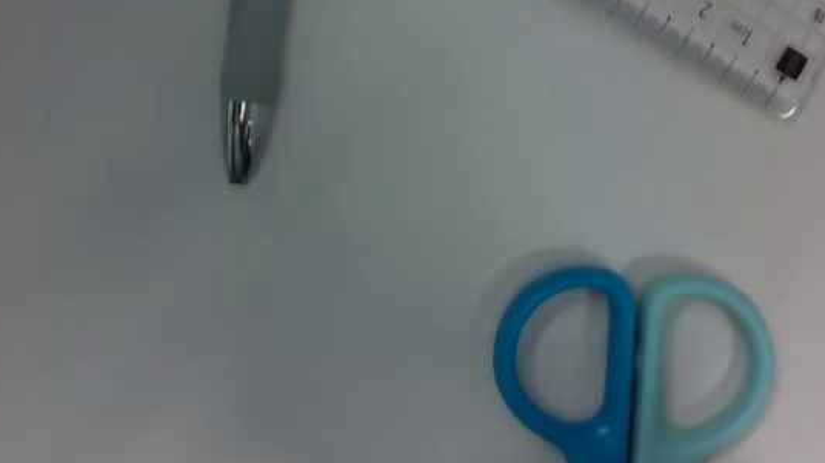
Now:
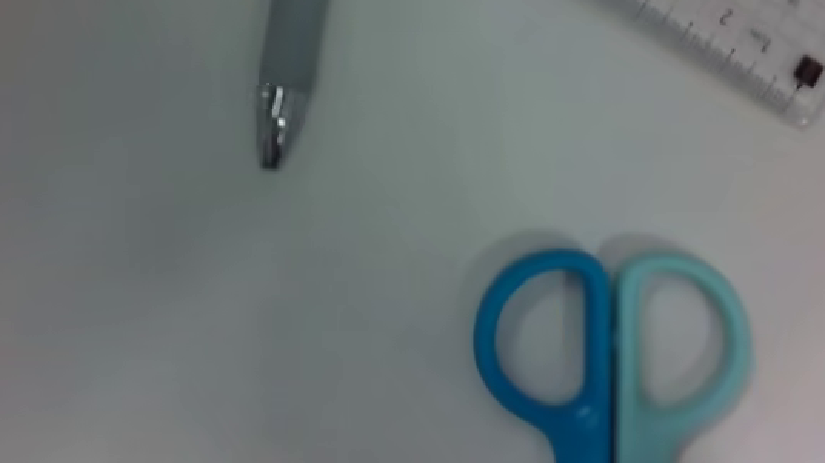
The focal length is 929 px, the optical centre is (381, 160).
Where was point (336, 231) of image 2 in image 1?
[307, 246]
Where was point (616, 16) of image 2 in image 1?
[590, 12]
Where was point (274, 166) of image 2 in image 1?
[243, 182]
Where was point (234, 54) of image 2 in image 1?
[194, 67]
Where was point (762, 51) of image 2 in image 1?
[743, 44]
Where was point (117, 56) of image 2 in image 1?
[71, 73]
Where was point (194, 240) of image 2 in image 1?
[161, 261]
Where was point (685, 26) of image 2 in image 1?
[663, 21]
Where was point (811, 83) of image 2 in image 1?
[795, 76]
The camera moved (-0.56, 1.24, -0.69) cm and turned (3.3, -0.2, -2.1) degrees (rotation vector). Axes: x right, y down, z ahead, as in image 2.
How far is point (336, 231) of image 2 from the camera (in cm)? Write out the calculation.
Match in image 1: (307, 246)
Lens distortion: small
With the camera's turn undone = (307, 246) rotated by (-3.3, 0.2, 2.1) degrees = (306, 298)
Disparity in y = 298 - 231 = 67 px
Pixels from centre = 298 - 160 = 138 px
Depth = (focal length × move down - pixels from centre × move ahead) / disparity = (929 × 1.24 - 138 × (-0.69)) / 67 = (1151.96 - (-95.22)) / 67 = 1247.18 / 67 = 18.6 cm
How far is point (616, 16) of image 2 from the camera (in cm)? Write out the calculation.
Match in image 1: (590, 12)
Lens distortion: small
With the camera's turn undone = (590, 12) rotated by (-3.3, 0.2, 2.1) degrees = (596, 74)
Disparity in y = 74 - 16 = 58 px
Pixels from centre = 74 - 160 = -86 px
Depth = (focal length × move down - pixels from centre × move ahead) / disparity = (929 × 1.24 - (-86) × (-0.69)) / 58 = (1151.96 - 59.34) / 58 = 1092.62 / 58 = 18.8 cm
